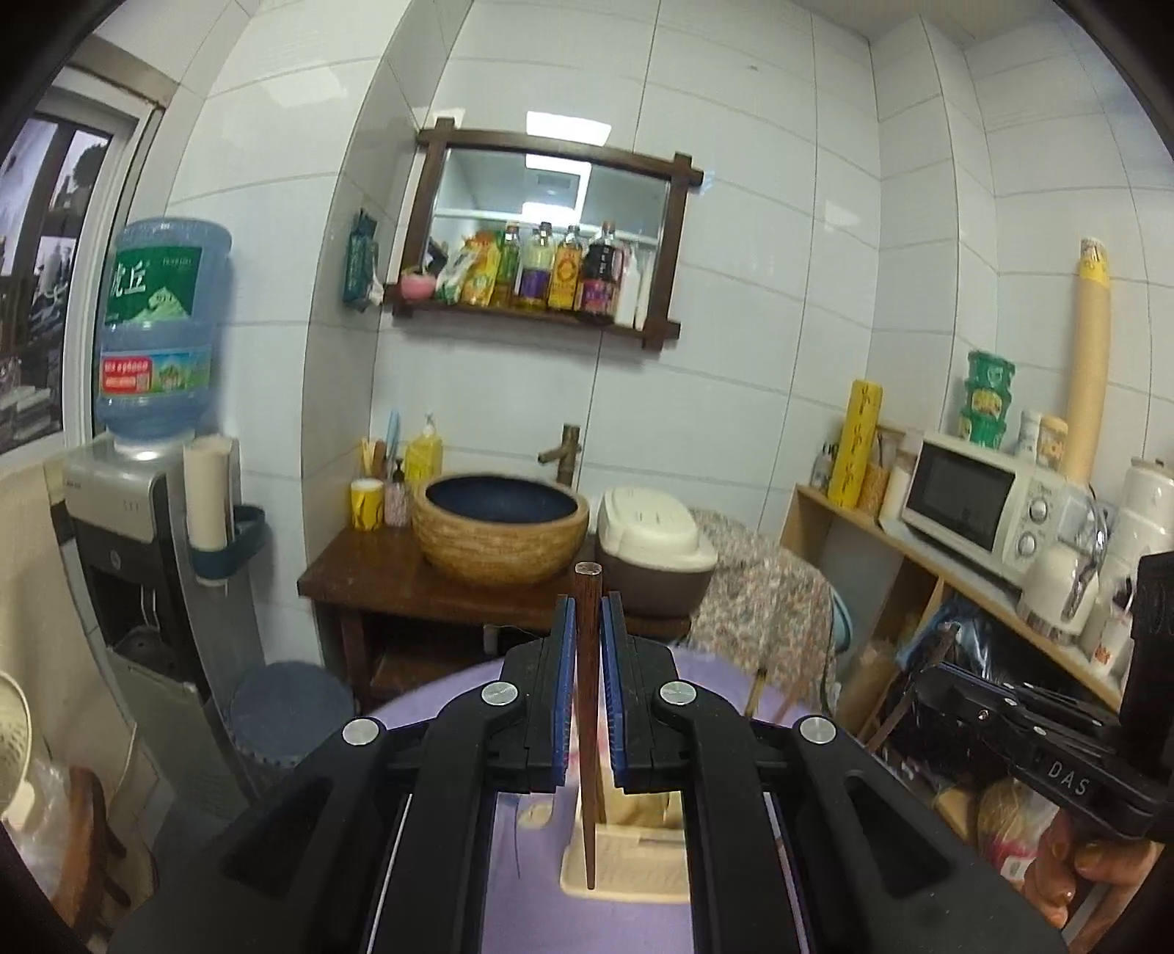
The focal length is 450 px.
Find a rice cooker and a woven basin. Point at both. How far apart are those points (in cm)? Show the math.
Rice cooker: at (654, 544), depth ≈ 77.5 cm
Woven basin: at (500, 529), depth ≈ 78.8 cm
Gap across the image ≈ 27.2 cm
Depth gap = 78.8 − 77.5 = 1.3 cm
Total distance = √(gap across the image² + depth gap²) = √(27.2² + 1.3²) = 27.2 cm
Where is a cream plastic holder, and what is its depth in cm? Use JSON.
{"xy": [646, 859], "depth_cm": 26.4}
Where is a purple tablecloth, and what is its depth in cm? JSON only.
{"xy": [420, 706], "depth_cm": 50.7}
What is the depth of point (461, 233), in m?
1.01
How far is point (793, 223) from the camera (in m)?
1.08
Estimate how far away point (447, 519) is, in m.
0.79
